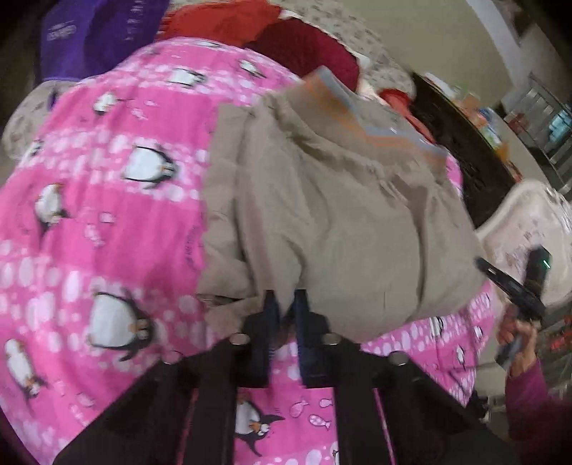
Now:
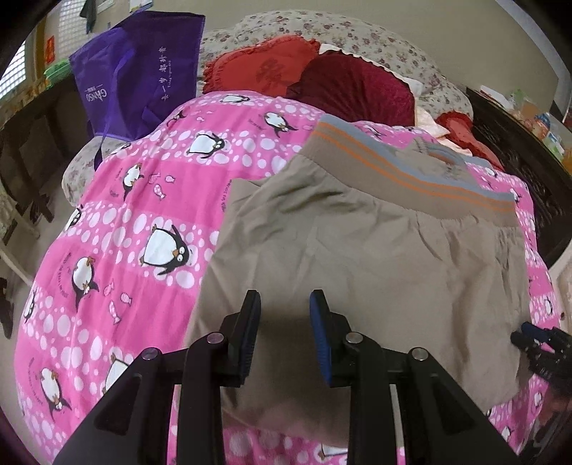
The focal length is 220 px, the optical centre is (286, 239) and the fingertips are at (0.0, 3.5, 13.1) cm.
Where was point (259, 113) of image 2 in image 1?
[234, 58]
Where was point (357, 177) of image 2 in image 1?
[327, 127]
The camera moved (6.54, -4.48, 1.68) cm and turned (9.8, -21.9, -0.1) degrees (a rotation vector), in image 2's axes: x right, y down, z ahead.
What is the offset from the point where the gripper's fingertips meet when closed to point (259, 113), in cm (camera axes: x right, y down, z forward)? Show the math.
In image 1: (234, 58)
Lens distortion: too large to triangulate
Depth ≈ 28.1 cm
Right of the camera ≈ -4.0 cm
Down from the camera ≈ -18.3 cm
From the fingertips = (right, down, depth) - fingertips = (-4.0, -18.3, 28.1) - (0.0, 3.5, 13.1) = (-4.0, -21.8, 15.0) cm
Would the fingertips close on that exact spot? no
